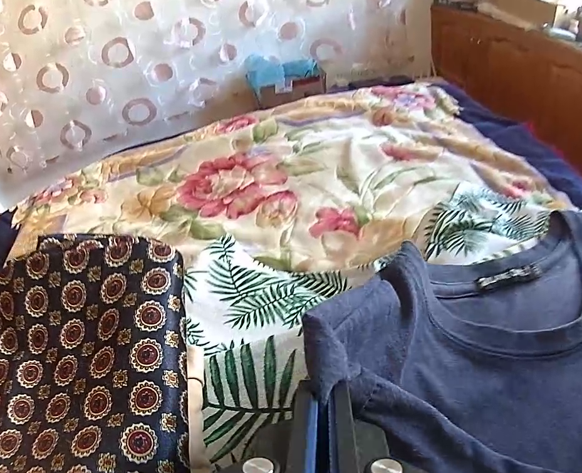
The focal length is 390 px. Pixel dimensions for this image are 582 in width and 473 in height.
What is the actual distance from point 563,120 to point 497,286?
146.8 cm

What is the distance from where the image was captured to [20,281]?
0.167 metres

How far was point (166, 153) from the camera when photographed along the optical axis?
102.7 centimetres

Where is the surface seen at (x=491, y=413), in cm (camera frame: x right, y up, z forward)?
(10.6, -9.1, 16.9)

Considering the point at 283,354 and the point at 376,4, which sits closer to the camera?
the point at 283,354

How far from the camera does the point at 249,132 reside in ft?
3.391

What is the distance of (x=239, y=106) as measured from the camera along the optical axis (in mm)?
1783

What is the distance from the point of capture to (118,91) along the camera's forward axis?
1548 millimetres

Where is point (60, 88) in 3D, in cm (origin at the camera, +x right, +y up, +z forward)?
(-103.4, 70.4, 143.0)

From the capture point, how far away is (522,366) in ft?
0.605

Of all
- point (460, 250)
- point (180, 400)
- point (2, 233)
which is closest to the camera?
point (180, 400)

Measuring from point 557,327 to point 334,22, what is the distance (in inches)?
71.66

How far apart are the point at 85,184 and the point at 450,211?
35.93 inches

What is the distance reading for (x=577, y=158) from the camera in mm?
1215

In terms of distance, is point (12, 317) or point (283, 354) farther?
point (283, 354)

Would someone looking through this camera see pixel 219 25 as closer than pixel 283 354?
No

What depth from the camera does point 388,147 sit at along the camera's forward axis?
0.921 m

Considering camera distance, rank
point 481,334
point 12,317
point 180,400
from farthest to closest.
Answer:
point 481,334
point 12,317
point 180,400

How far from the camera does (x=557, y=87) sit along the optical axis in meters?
1.199

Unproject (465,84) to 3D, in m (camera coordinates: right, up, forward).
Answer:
(0.861, 0.813, 1.741)

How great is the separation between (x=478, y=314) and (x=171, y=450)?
7.55 inches

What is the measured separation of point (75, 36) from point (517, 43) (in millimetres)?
1864

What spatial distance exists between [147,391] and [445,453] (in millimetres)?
133
